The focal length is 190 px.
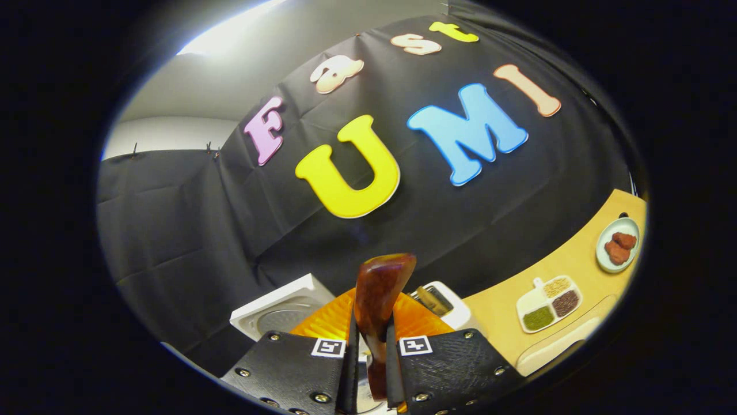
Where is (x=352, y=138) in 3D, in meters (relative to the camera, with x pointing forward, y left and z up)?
(0.558, 0.057, 0.269)

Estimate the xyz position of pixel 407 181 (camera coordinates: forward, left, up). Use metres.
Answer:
(0.535, -0.114, 0.099)

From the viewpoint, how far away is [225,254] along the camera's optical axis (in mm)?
764

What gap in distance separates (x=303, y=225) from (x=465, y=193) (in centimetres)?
56.8

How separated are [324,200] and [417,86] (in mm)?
556

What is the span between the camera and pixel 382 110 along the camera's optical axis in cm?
52.9

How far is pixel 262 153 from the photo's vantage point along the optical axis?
2.350 ft

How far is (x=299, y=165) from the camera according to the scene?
2.075ft

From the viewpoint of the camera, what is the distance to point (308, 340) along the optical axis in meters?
0.062

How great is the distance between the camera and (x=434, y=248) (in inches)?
20.96

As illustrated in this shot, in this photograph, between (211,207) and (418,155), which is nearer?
(418,155)

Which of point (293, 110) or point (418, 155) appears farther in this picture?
point (293, 110)

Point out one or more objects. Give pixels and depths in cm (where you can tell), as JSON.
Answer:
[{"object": "clear container", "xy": [555, 343]}, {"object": "wooden spoon", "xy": [377, 300], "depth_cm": 7.9}, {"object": "chopstick holder", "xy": [446, 305]}, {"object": "table", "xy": [501, 311], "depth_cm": 30.7}, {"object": "cooker lid", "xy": [282, 314]}]

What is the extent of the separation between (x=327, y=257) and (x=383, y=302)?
603 millimetres

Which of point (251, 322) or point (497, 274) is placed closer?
point (251, 322)

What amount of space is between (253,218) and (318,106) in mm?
630

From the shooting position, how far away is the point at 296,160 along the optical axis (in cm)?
65.3

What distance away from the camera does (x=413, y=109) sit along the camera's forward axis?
50.0 cm
